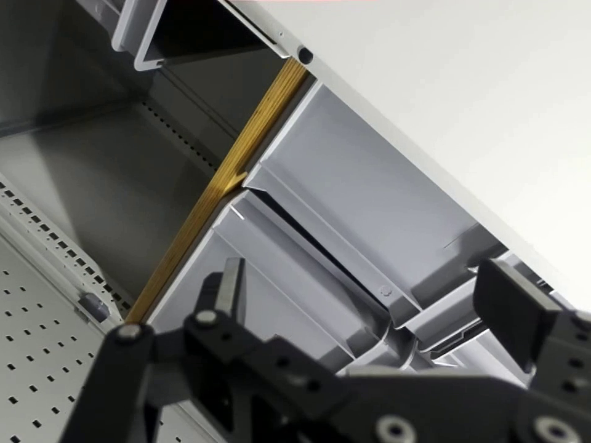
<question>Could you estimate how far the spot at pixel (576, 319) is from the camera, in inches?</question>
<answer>The spot at pixel (576, 319) sits about 4.6 in away.</answer>
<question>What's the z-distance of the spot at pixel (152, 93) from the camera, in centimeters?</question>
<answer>The depth is 125.3 cm.</answer>
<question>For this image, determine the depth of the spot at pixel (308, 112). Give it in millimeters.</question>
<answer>Its depth is about 467 mm.</answer>
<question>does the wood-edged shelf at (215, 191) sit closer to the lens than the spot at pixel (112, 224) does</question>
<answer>Yes.</answer>
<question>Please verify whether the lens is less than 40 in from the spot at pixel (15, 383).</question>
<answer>Yes.</answer>
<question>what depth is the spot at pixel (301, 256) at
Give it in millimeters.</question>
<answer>568 mm, roughly.</answer>
